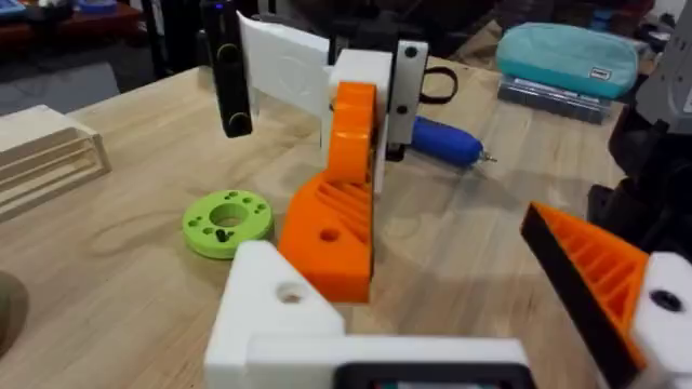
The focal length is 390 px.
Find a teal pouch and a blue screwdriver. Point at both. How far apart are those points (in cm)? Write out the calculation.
Teal pouch: at (568, 59), depth: about 74.0 cm
Blue screwdriver: at (443, 141), depth: about 53.5 cm
Difference across the image: about 34.0 cm
Depth difference = 74.0 - 53.5 = 20.5 cm
Total distance = sqrt(difference across the image^2 + depth difference^2) = sqrt(34.0^2 + 20.5^2) = 39.7 cm
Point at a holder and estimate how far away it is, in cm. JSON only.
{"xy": [270, 313], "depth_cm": 10.3}
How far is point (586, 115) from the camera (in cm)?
71.4
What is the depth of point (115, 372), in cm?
28.4
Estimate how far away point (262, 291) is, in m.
0.110
